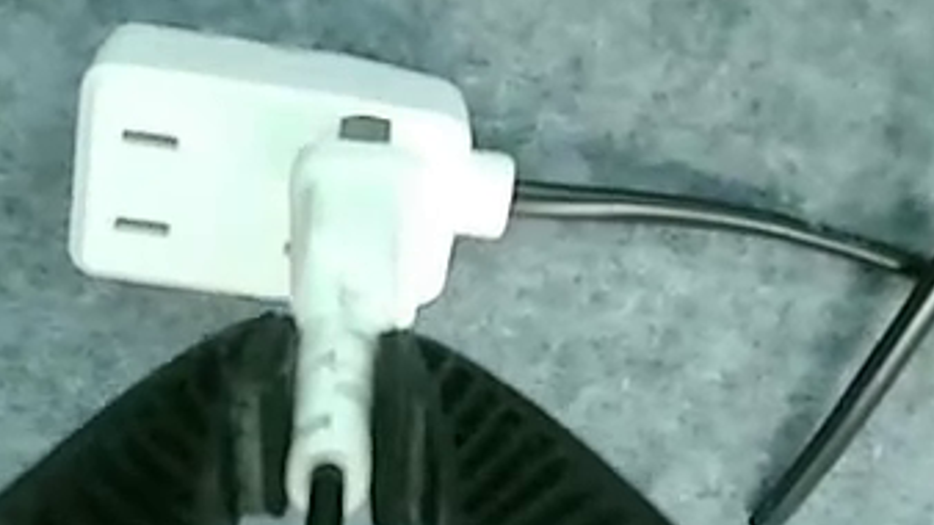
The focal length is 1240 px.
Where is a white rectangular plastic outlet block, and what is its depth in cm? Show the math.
Location: (200, 120)
Edge pixels: (251, 295), (286, 47)
Size in pixels = sqrt((286 - 251)**2 + (295 - 47)**2) = 250 px
True size ~ 3.2 cm
Distance = focal length * true size / size in pixels = 1240 * 3.2 / 250 = 15.9 cm
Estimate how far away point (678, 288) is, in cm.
17.9
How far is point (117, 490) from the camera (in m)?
0.100
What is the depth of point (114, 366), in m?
0.186
